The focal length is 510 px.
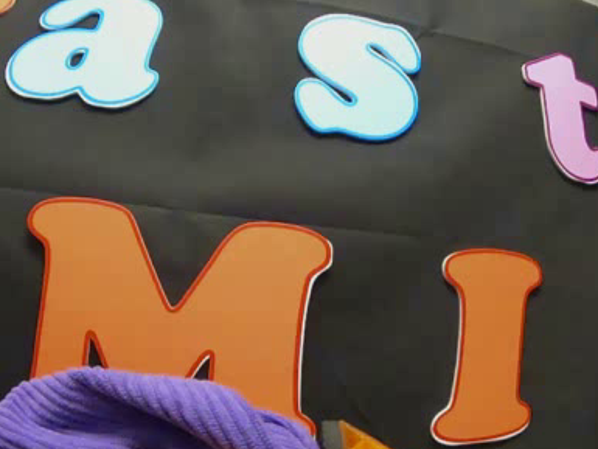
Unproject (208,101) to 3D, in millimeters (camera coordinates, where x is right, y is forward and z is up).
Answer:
(-124, 656, 190)

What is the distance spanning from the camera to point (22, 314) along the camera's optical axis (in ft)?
1.64

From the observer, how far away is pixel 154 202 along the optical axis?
0.59 m

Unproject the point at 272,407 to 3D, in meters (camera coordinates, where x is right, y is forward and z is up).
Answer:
(-0.030, 0.532, -0.238)

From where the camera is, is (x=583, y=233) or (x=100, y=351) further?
(x=583, y=233)

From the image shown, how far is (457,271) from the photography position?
647mm

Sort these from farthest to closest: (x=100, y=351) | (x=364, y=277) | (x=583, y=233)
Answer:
1. (x=583, y=233)
2. (x=364, y=277)
3. (x=100, y=351)

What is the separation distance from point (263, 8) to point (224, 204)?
0.40 metres

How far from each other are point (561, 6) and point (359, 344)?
0.99m

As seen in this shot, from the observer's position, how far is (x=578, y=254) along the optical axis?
70.5 centimetres

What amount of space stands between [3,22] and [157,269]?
0.53 meters

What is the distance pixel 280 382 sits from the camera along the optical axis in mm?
545

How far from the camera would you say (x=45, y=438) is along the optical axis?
0.432 feet

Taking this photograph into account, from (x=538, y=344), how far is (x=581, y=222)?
0.25 m

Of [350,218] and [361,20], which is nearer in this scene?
[350,218]

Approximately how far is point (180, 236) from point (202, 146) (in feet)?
0.46

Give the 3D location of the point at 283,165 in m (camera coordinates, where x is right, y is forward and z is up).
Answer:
(-0.020, 0.642, 0.087)

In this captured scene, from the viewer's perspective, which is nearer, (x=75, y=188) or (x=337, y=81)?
(x=75, y=188)

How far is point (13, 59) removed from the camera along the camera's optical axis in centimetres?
61.3

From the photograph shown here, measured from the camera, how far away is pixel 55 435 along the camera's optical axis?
13.3cm

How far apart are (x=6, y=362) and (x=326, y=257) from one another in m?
0.41

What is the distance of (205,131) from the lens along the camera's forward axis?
638 millimetres

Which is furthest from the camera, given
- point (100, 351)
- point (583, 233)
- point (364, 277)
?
point (583, 233)
